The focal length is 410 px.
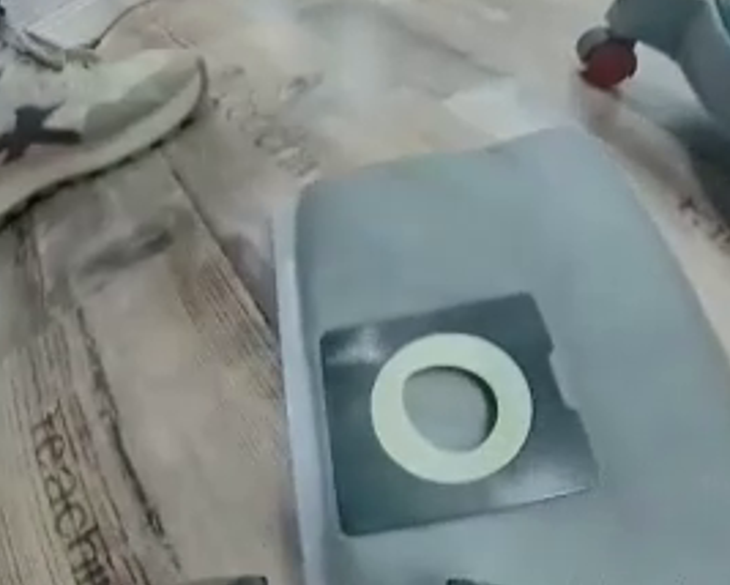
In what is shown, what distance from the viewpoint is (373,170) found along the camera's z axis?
271mm

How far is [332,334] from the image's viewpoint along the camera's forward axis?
0.196 metres

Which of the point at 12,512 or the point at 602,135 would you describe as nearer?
the point at 12,512

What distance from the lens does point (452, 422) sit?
167mm

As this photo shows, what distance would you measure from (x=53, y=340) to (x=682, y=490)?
34.2 centimetres

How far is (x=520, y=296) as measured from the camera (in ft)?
0.663

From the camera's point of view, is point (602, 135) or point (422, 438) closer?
point (422, 438)

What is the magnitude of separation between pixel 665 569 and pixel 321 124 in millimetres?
341

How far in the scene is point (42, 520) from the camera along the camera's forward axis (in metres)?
0.151

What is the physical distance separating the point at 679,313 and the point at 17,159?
0.444 m

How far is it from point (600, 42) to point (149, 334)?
0.410 meters

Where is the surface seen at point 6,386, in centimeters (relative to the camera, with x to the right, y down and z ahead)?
(-21.7, 4.7, 19.8)

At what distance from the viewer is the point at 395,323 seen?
196 mm

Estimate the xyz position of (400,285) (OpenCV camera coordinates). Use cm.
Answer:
(1.8, -0.4, 21.1)

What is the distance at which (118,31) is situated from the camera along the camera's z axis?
0.540 m

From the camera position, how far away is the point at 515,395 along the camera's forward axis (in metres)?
0.171

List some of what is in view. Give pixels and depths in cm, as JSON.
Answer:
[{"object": "floor", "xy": [116, 384], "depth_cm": 19.3}]

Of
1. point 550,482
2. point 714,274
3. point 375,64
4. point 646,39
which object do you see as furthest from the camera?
point 375,64
